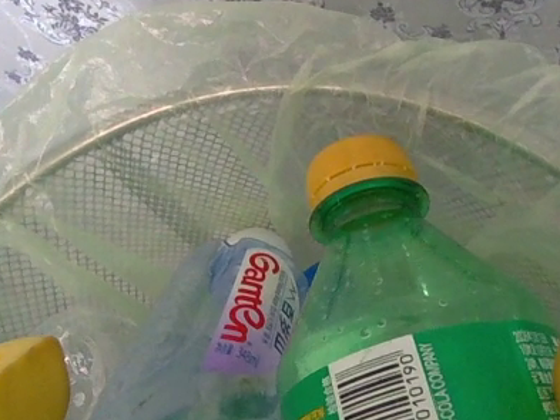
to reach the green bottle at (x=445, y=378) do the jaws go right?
yep
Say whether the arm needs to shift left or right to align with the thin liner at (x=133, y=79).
That's left.
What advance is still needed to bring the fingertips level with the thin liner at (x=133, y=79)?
Close to 10.5 cm.
